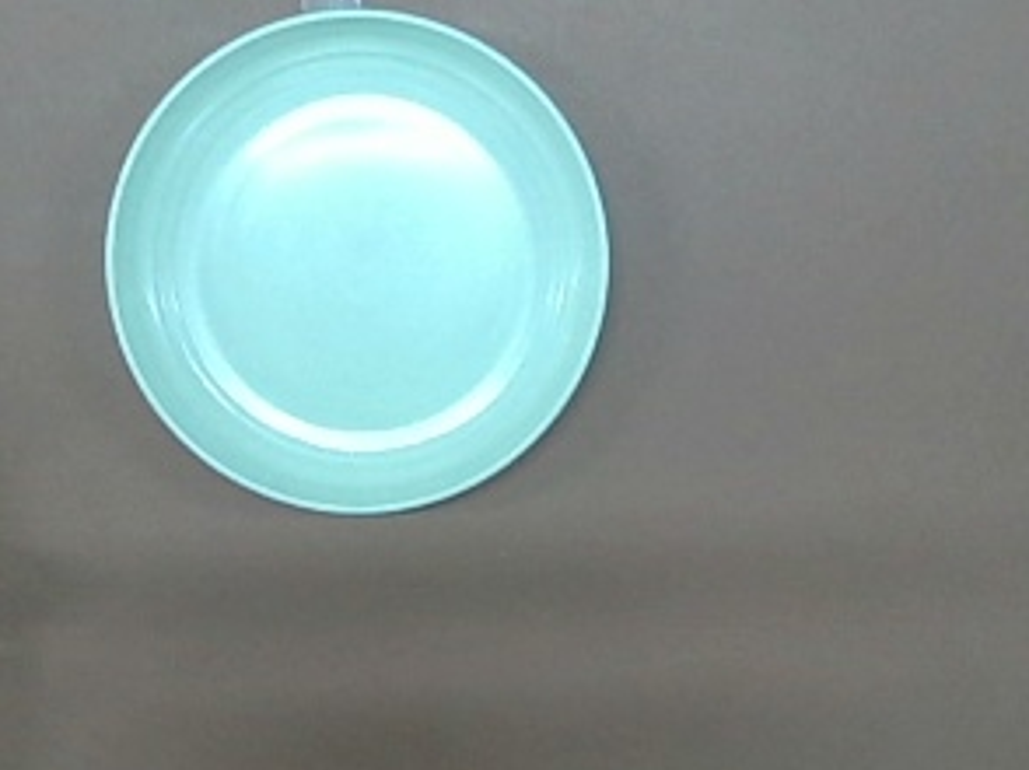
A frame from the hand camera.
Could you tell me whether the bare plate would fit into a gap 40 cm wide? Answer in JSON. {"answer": true}
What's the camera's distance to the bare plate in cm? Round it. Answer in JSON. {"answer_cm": 55}
